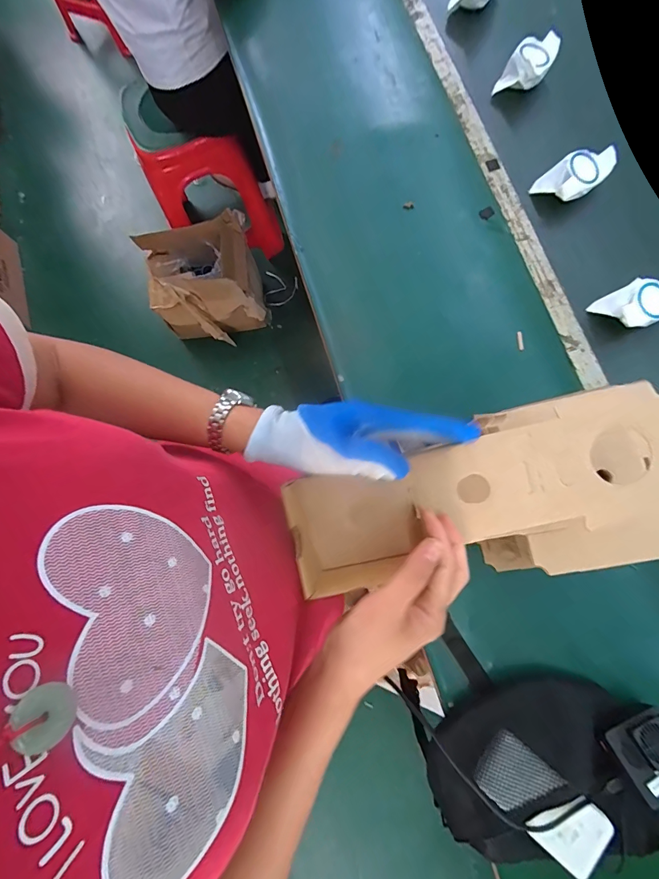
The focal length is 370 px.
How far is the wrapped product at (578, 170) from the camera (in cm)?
60.4
